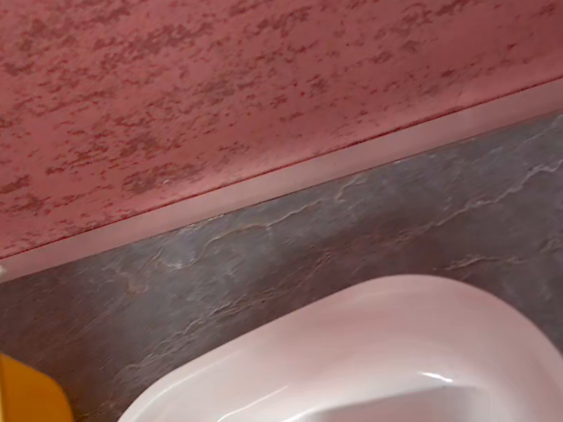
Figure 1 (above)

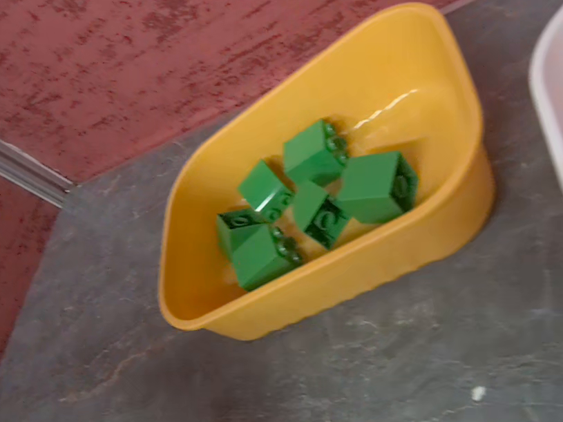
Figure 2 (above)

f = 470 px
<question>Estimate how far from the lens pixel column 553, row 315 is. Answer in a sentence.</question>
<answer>The distance from the camera to pixel column 553, row 315 is 22.8 centimeters.</answer>
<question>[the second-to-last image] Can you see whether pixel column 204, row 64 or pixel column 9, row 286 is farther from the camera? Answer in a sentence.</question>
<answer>Measured from the camera, the farther of pixel column 204, row 64 and pixel column 9, row 286 is pixel column 9, row 286.</answer>
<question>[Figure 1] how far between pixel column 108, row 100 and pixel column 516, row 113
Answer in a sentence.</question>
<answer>The 3D distance between pixel column 108, row 100 and pixel column 516, row 113 comes to 21.7 centimeters.</answer>
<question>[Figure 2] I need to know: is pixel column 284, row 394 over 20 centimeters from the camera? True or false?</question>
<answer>true</answer>
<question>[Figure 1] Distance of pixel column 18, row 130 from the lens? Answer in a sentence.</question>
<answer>From where the picture was taken, pixel column 18, row 130 is about 25.5 centimeters away.</answer>
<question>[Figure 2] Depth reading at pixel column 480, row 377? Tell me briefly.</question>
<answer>The depth of pixel column 480, row 377 is 23.5 centimeters.</answer>
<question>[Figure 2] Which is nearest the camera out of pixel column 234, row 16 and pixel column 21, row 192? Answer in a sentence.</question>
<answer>Measured from the camera, the closer of pixel column 234, row 16 and pixel column 21, row 192 is pixel column 234, row 16.</answer>
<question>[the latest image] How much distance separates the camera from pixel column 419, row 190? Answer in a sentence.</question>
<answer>From the look of it, pixel column 419, row 190 is 31.6 centimeters from the camera.</answer>
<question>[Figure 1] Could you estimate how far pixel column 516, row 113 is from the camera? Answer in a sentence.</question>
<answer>The camera is separated from pixel column 516, row 113 by 25.9 centimeters.</answer>
